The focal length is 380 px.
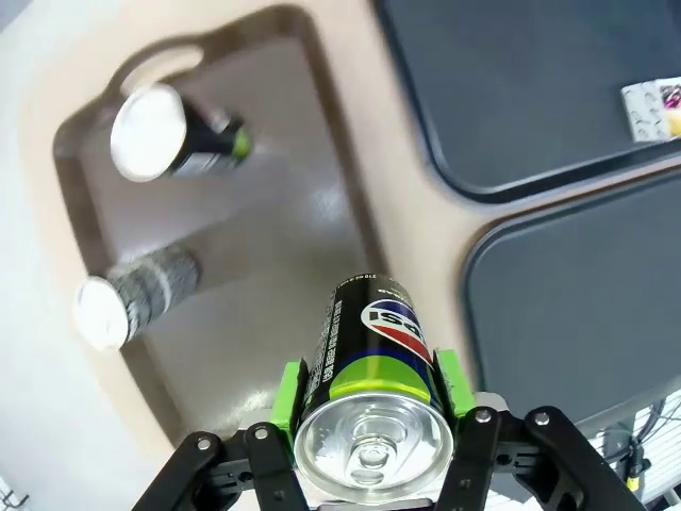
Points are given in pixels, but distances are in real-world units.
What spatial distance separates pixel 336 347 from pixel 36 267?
1.444 feet

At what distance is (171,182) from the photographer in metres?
0.32

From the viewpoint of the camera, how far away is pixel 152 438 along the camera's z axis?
1.360 feet

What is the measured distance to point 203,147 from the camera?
0.715 ft

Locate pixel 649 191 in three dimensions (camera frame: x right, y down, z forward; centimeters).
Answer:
(28.9, -8.1, 28.3)

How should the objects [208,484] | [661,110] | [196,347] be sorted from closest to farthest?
[208,484] < [661,110] < [196,347]

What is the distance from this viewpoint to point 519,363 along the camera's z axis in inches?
13.53

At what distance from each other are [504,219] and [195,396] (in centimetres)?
35.7

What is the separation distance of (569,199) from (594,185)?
0.096ft

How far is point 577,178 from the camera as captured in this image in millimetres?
288

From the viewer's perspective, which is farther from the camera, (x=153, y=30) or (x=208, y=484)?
(x=153, y=30)

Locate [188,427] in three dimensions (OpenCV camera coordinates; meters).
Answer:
(-0.185, 0.177, 0.396)

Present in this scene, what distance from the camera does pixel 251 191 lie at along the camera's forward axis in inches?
12.29

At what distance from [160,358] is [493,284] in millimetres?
342

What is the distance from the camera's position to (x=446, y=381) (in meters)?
0.12

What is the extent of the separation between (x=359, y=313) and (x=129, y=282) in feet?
0.60

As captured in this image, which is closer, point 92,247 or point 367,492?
point 367,492

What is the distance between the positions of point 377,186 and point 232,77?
0.15 meters

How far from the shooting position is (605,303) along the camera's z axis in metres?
0.32

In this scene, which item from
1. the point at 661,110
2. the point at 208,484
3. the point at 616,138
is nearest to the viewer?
the point at 208,484

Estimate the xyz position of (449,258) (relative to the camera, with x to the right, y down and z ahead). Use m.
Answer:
(0.087, -0.014, 0.321)

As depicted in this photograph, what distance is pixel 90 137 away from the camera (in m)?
0.31
